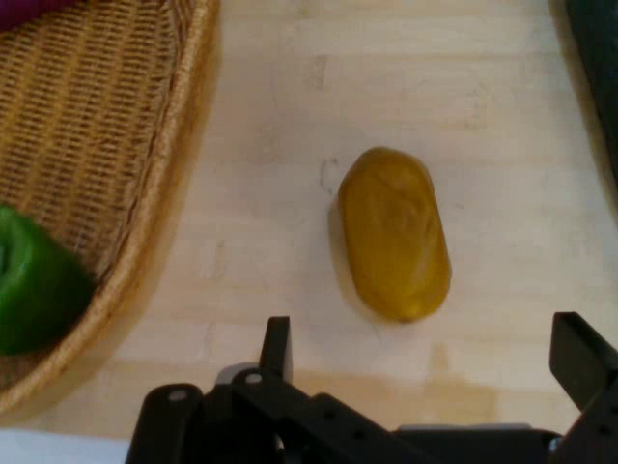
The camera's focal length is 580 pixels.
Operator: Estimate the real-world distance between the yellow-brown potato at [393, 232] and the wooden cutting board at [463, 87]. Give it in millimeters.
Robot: 123
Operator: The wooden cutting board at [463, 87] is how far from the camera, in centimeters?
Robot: 35.2
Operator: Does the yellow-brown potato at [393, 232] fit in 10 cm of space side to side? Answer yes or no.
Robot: yes
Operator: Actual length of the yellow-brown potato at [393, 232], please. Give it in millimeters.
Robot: 91
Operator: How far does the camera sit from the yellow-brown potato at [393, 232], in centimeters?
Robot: 28.2
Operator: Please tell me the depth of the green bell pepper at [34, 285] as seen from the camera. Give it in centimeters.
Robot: 27.4
